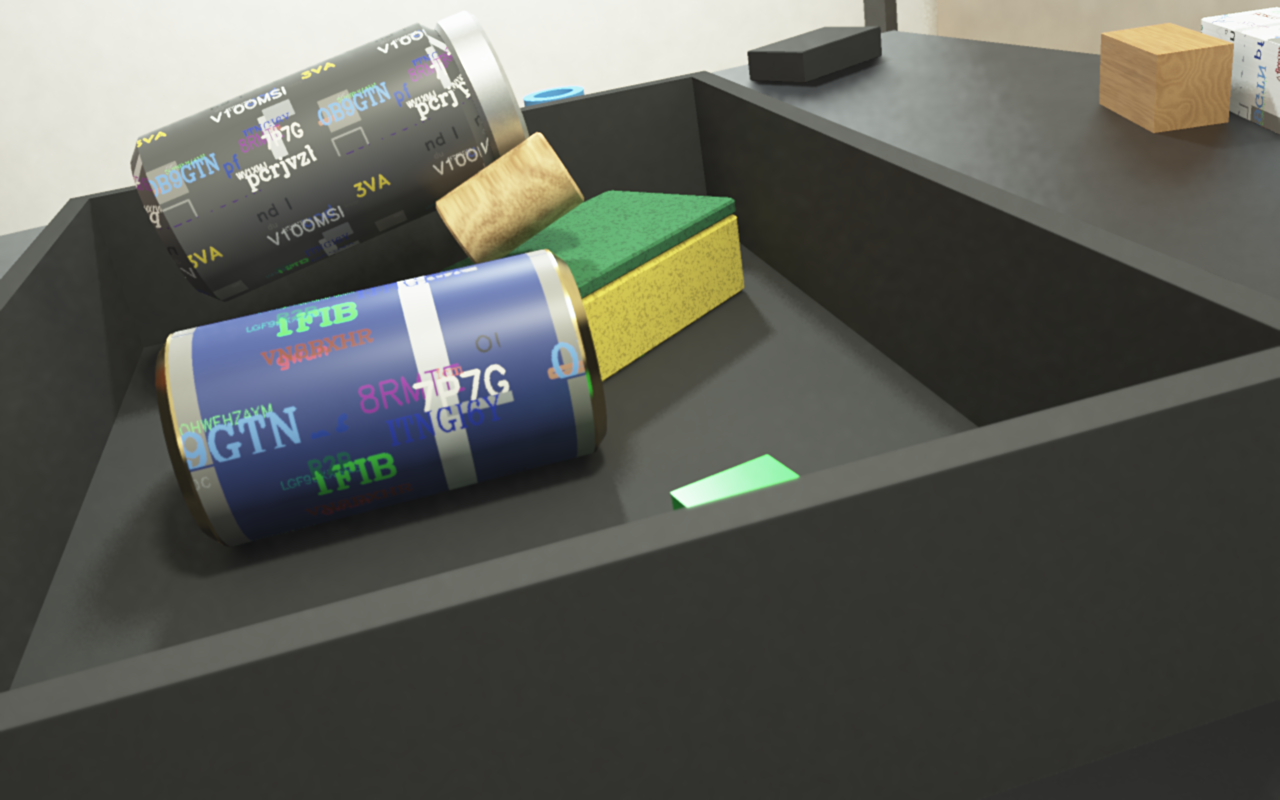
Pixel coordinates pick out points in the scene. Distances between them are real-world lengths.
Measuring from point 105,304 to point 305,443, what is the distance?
0.22 meters

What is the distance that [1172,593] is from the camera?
211mm

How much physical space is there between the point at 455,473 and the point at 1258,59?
0.49 meters

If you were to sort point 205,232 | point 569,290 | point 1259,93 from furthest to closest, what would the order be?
1. point 1259,93
2. point 205,232
3. point 569,290

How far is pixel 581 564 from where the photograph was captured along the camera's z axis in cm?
17.7

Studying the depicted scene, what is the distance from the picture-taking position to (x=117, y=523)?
37.2 cm

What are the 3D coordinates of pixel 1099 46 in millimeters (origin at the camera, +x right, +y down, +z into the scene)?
(357, -274, 878)

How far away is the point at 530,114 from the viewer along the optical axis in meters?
0.53

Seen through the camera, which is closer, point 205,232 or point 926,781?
point 926,781

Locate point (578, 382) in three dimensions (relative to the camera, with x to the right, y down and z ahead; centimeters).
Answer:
(-1.8, -0.5, 32.8)

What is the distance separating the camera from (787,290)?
1.546ft

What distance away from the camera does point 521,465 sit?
344mm

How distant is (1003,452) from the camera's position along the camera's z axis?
0.19 meters

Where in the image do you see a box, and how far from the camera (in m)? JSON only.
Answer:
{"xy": [814, 54], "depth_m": 0.869}

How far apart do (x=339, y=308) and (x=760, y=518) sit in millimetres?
188

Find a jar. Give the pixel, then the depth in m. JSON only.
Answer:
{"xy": [326, 155], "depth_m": 0.396}

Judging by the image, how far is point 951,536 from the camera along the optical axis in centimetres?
19.2

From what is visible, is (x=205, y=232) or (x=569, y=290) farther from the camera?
(x=205, y=232)

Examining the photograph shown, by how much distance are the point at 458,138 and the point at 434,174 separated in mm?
16
